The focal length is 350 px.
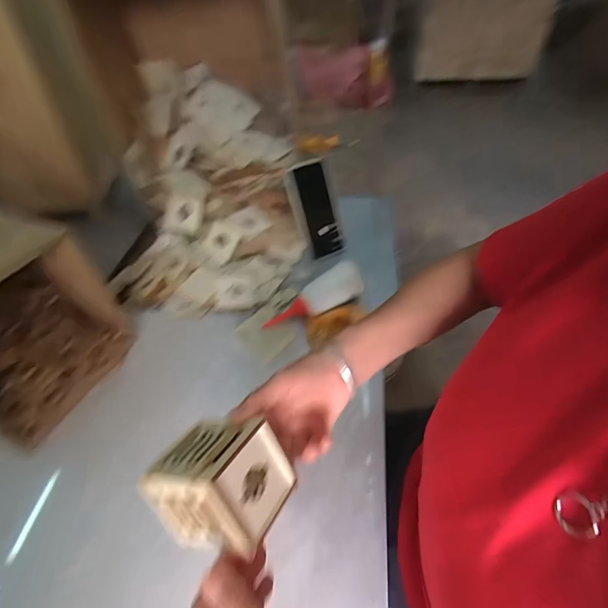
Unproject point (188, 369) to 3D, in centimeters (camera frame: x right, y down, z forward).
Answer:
(-17.0, 10.0, 52.6)

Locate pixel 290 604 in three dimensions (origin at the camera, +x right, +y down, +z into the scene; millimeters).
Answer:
(-13, 288, 314)

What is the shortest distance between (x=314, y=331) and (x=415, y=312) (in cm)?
21.4

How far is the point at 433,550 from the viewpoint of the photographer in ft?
0.744

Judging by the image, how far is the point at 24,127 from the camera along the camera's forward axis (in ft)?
2.384

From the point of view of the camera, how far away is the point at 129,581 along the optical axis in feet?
1.133

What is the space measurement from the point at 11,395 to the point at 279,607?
1.330 feet

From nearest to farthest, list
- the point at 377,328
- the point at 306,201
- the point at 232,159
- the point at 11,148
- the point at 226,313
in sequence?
the point at 377,328, the point at 226,313, the point at 232,159, the point at 11,148, the point at 306,201

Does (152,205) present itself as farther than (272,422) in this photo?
Yes

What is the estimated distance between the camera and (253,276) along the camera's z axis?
63.6cm

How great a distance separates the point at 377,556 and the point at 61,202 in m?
0.913

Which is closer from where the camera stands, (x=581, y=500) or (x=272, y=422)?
(x=581, y=500)

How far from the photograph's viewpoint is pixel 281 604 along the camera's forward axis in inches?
12.39

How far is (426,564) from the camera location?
235 mm

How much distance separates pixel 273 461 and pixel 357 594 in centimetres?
18.6

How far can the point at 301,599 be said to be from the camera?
0.318 metres

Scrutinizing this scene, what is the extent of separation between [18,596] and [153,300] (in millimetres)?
404

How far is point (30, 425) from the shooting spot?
0.433 metres

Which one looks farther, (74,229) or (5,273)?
(74,229)

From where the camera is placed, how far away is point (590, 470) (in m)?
0.168

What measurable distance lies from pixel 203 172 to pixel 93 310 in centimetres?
32.9

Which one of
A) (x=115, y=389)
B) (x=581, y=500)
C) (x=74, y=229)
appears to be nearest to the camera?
(x=581, y=500)

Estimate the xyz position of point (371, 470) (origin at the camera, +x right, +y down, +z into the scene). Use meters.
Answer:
(0.081, 0.199, 0.400)
